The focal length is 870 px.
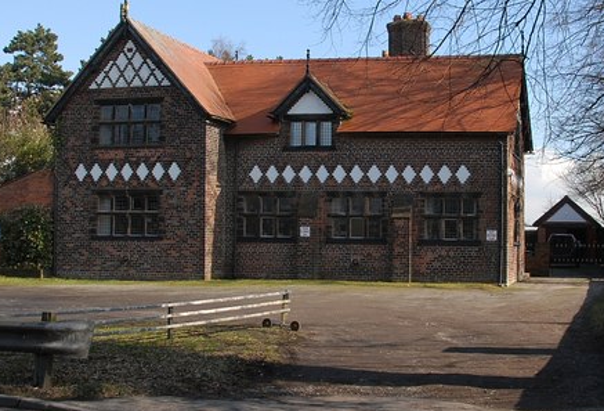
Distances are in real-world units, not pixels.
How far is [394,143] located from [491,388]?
63.3 ft

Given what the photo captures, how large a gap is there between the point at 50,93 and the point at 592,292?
5281 cm

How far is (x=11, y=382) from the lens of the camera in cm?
1042

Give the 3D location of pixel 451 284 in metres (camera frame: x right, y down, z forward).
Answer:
(4.98, 2.63, 28.97)

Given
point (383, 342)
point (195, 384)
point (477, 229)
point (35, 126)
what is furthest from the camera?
point (35, 126)

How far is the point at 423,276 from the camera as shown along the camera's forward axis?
2964 centimetres

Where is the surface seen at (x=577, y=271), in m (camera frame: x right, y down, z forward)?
(12.53, 3.02, 39.46)

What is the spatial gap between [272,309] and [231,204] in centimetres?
1235

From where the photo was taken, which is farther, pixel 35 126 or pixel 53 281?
pixel 35 126

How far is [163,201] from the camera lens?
30625mm

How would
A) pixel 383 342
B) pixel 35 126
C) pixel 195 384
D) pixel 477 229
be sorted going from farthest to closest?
pixel 35 126 → pixel 477 229 → pixel 383 342 → pixel 195 384

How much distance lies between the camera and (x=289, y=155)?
3084cm

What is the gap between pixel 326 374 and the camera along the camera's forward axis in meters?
12.2

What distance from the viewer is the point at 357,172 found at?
30202mm

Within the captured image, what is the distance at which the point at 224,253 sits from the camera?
31.2 meters

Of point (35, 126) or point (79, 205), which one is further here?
point (35, 126)

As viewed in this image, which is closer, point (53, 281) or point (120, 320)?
point (120, 320)

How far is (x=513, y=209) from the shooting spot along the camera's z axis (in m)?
31.7

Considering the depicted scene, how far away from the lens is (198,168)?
30.1 meters

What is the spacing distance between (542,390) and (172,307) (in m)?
5.93

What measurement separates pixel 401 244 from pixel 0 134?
21.2 m

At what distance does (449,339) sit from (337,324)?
2.65 meters

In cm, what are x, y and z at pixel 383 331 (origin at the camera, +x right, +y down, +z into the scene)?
(153, 236, 1633)
